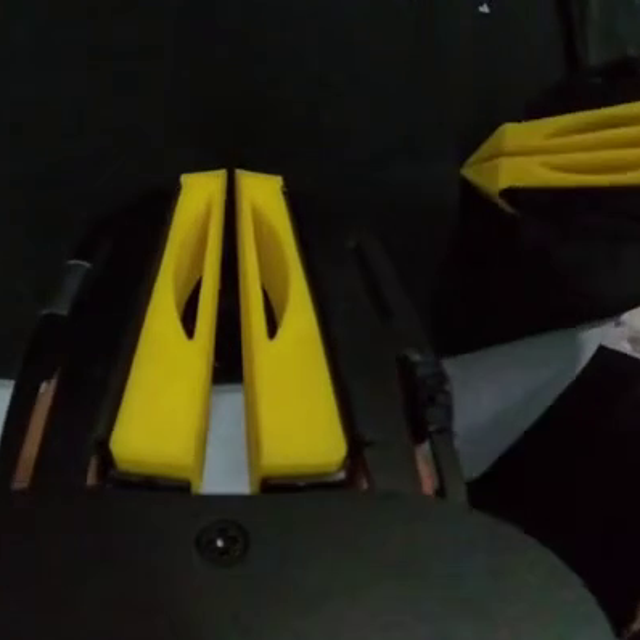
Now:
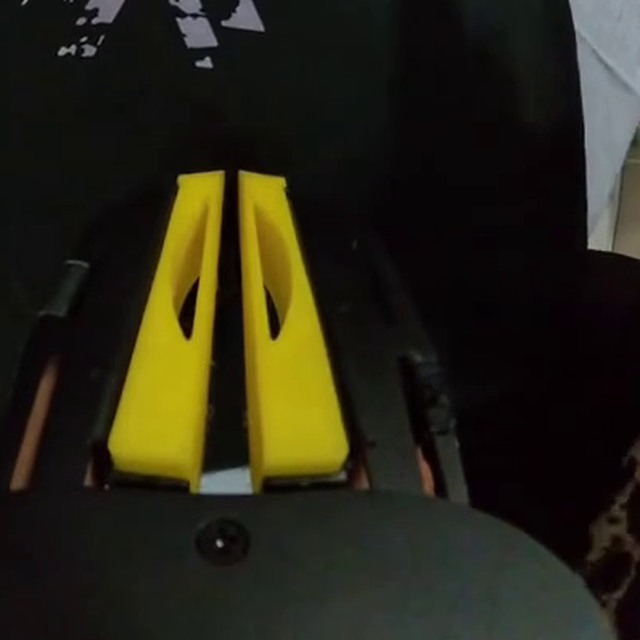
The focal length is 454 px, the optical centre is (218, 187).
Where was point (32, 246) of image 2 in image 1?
[389, 144]
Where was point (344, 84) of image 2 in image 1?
[564, 29]
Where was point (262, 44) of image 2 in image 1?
out of view
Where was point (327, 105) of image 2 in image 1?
[556, 44]
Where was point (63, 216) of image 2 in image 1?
[410, 119]
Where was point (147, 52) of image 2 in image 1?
out of view
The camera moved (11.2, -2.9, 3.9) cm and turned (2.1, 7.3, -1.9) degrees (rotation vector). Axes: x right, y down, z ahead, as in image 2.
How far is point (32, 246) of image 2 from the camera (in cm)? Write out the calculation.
Match in image 1: (389, 144)
Lens distortion: too large to triangulate
Depth ≈ 14.9 cm
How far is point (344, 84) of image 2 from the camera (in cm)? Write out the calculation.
Match in image 1: (564, 29)
Lens distortion: too large to triangulate
Depth ≈ 18.3 cm
